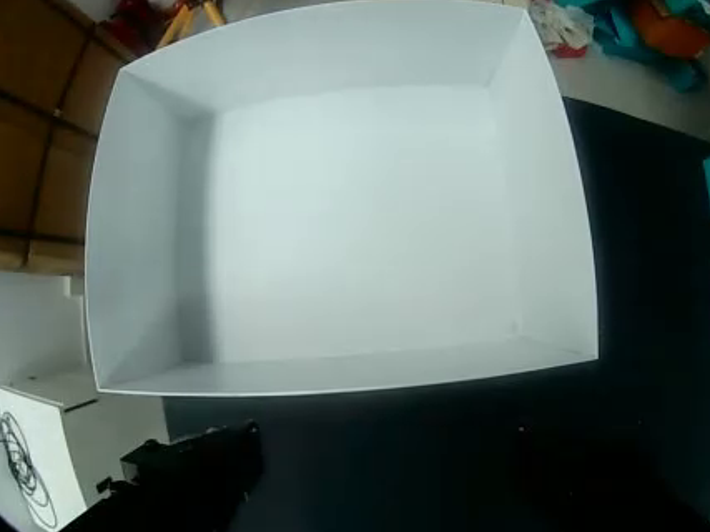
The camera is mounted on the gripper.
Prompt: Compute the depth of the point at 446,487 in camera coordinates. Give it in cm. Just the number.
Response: 31.4

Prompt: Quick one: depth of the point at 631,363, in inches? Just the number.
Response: 12.1

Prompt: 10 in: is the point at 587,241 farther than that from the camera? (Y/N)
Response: N

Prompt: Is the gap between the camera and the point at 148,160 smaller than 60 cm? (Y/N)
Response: Y

